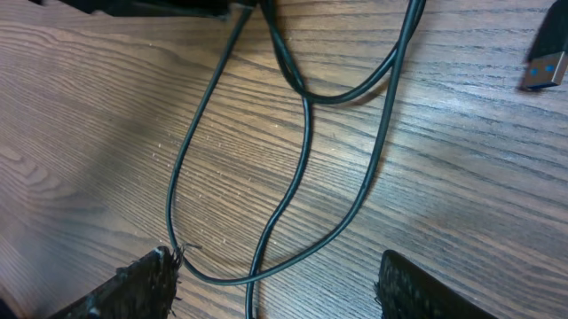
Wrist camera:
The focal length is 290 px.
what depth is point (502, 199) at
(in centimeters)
13.2cm
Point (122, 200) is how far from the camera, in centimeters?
26.5cm
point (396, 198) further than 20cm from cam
no
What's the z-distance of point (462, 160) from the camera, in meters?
0.140m
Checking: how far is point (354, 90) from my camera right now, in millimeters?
158mm
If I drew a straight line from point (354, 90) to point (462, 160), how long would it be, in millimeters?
64mm
